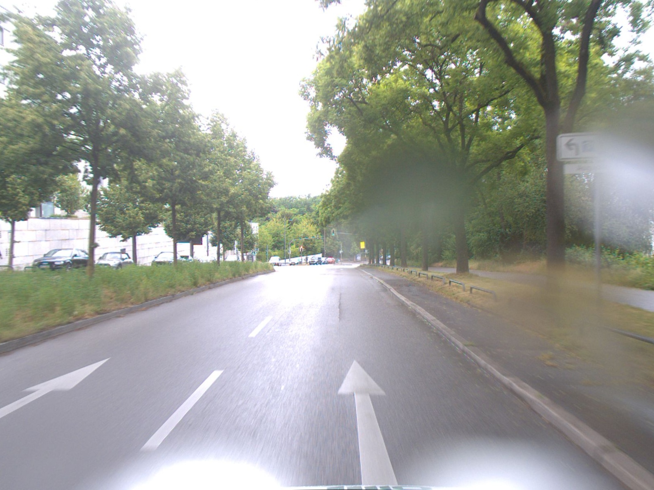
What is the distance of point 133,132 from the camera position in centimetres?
1587

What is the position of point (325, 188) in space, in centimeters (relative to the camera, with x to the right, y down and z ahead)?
(-15, -503, 6131)

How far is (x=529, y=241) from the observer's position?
40.5 m

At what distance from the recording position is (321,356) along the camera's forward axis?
8.95 metres

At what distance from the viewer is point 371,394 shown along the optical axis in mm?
6814

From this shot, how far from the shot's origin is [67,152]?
53.8 feet

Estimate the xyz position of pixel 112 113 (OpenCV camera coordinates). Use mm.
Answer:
(-4870, -2848, 15106)

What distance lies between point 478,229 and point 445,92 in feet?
86.8

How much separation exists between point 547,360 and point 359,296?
37.6ft

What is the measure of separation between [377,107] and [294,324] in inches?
564

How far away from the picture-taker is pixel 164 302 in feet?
57.6

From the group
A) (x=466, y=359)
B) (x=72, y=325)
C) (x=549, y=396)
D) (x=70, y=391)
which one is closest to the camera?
(x=549, y=396)

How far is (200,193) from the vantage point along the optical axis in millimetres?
25951

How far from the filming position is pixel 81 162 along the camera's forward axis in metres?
16.0

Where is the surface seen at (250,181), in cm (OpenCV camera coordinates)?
(-396, -315, 3449)

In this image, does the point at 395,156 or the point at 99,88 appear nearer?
the point at 99,88

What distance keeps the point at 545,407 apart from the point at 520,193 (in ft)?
87.5

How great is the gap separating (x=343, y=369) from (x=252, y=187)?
2608cm

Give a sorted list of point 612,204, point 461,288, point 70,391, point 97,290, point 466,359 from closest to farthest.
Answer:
1. point 70,391
2. point 466,359
3. point 97,290
4. point 461,288
5. point 612,204

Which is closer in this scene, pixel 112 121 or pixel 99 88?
pixel 99 88

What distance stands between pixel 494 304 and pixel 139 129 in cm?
917

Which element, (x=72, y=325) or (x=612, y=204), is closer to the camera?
(x=72, y=325)

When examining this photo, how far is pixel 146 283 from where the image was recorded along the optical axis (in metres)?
19.6
